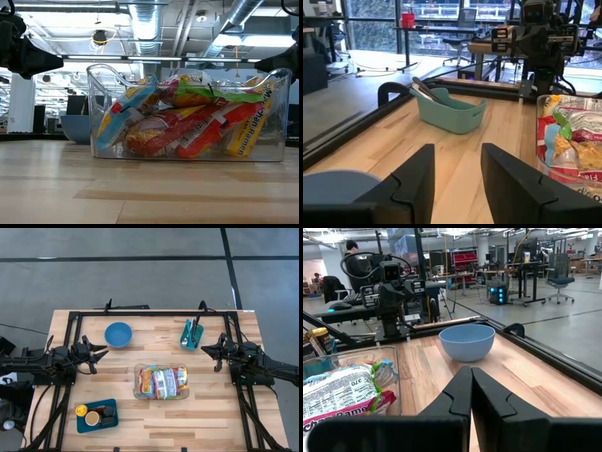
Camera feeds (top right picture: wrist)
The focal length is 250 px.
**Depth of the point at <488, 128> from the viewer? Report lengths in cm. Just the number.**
55.4

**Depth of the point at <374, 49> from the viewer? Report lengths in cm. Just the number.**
525.4

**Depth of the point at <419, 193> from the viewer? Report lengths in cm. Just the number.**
6.3

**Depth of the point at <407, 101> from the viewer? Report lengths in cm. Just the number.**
69.7

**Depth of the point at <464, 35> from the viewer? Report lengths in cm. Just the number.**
456.5

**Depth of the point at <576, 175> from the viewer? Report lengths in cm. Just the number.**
24.3

